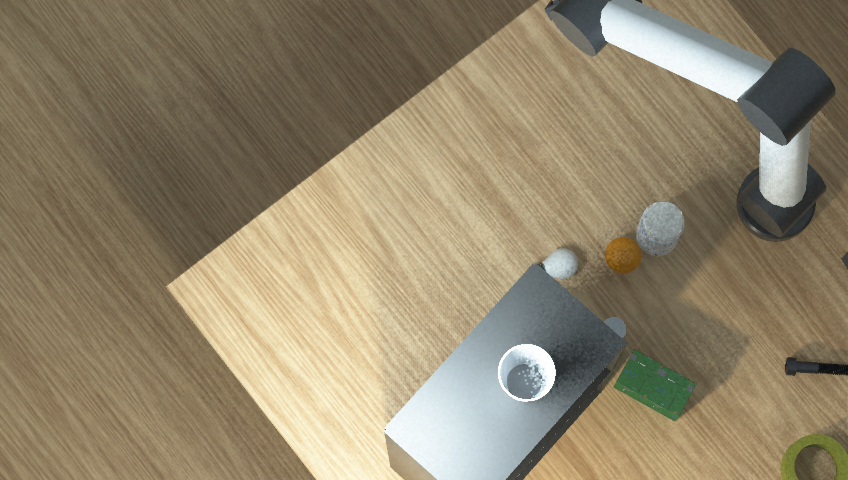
> How far into the scene is the cup at column 526, row 372, counting from the camera? Give it in m. Tell me briefly.
It's roughly 3.67 metres from the lens.
> Quick one: depth of the jar at column 660, row 228? Give it in m. Tell me briefly.
Approximately 4.11 metres.
> Find the depth of the surface at column 393, row 394. Give it in m. Tell me briefly.
The surface at column 393, row 394 sits about 4.20 metres away.
> What is the depth value of the box at column 655, row 385? Give it in m. Tell me briefly.
That's 4.13 metres.
> Find the depth of the surface at column 544, row 330. Give it in m. Tell me briefly.
That's 3.69 metres.
